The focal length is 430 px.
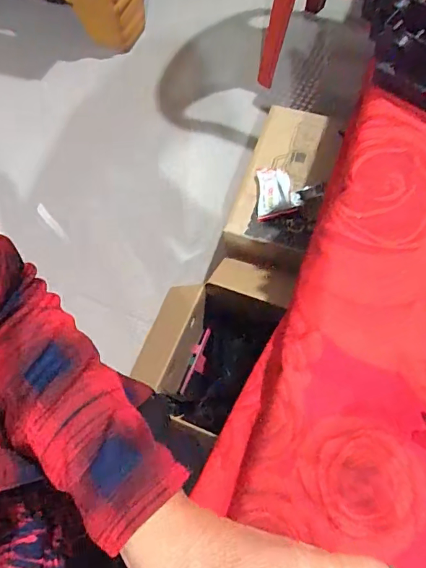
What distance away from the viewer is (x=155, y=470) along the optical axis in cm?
23.3

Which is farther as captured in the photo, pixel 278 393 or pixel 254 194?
pixel 254 194

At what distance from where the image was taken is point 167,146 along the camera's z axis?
135.7 cm

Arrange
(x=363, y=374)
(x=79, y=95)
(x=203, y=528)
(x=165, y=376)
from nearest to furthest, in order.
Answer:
(x=203, y=528), (x=363, y=374), (x=165, y=376), (x=79, y=95)

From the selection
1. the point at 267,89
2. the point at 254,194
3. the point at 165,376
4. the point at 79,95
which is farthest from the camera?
the point at 79,95

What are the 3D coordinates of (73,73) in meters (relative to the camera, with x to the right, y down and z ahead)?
(-0.456, -0.687, 1.411)

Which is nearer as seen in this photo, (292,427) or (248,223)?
(292,427)

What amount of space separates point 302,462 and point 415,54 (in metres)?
0.441

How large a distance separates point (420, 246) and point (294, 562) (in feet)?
1.011

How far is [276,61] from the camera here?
1.317 meters

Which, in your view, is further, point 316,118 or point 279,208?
point 316,118

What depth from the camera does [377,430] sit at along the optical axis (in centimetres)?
33.7

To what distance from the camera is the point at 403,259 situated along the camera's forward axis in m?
0.404

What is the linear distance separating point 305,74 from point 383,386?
3.919 feet

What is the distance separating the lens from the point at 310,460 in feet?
1.081

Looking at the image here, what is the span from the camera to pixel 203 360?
0.849 m

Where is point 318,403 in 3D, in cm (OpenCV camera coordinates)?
(8.5, 9.6, 34.8)

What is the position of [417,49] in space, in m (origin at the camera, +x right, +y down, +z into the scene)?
(0.223, -0.255, 0.470)

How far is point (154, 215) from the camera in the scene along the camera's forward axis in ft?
4.477

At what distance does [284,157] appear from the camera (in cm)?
87.8

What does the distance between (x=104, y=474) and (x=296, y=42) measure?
140.6 centimetres

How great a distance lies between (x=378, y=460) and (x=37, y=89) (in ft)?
4.968

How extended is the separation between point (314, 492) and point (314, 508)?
0.41 inches
